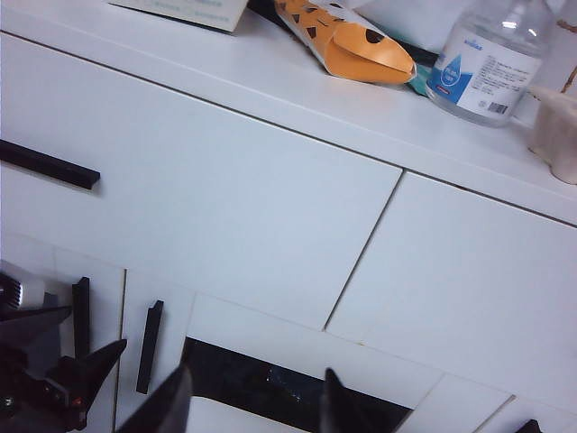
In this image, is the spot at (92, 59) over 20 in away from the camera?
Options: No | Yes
No
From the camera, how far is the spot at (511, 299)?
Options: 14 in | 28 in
14 in
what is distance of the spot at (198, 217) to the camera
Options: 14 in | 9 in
14 in
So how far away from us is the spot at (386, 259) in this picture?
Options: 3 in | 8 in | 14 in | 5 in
14 in
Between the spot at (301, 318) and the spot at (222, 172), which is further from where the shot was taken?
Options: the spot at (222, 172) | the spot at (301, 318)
the spot at (301, 318)
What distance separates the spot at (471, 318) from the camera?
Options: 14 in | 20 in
14 in
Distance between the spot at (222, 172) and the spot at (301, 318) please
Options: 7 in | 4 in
7 in
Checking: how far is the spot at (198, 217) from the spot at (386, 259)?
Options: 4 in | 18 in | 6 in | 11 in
6 in
